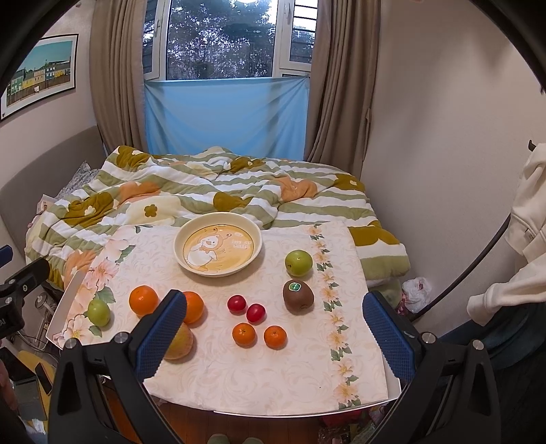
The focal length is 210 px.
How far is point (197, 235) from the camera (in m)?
0.492
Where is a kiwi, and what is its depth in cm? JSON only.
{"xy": [298, 295], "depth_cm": 34.6}
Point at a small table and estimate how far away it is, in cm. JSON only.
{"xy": [392, 389], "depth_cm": 23.3}
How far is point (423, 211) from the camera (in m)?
0.764
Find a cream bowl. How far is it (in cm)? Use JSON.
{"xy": [217, 248], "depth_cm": 46.7}
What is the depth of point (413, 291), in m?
0.703
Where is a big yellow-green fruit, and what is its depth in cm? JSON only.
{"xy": [179, 342], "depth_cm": 25.7}
